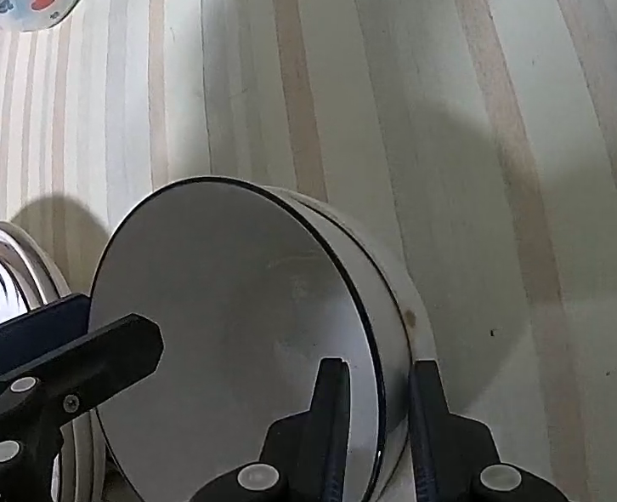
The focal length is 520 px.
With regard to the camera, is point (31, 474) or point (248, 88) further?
point (248, 88)

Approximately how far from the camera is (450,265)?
176mm

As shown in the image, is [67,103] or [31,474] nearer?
[31,474]

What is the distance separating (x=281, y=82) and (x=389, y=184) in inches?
2.72

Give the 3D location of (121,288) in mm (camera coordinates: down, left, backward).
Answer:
(13, 62, -167)

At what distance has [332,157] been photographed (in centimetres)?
20.2

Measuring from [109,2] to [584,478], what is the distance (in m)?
0.35

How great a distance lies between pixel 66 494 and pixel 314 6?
26.2 cm

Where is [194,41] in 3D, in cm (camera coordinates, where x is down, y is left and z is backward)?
(-10.4, 6.0, -24.7)

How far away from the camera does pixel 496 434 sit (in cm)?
16.4

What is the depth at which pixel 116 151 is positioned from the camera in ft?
0.89

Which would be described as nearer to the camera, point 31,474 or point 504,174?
point 31,474

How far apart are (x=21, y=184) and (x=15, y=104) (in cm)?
7.2

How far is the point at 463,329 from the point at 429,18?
0.385 feet

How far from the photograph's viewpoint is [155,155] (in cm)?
25.4

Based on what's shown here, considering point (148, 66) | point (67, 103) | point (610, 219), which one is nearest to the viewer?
point (610, 219)

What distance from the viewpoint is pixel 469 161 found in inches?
6.87

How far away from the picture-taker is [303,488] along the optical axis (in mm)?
75

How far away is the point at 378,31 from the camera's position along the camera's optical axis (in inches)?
7.68

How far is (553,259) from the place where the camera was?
15.8 centimetres

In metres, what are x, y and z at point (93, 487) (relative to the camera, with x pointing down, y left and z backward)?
(0.124, 0.118, -0.243)

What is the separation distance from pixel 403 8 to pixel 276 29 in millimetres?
60

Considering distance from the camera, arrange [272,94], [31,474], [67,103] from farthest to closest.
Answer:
[67,103] > [272,94] > [31,474]
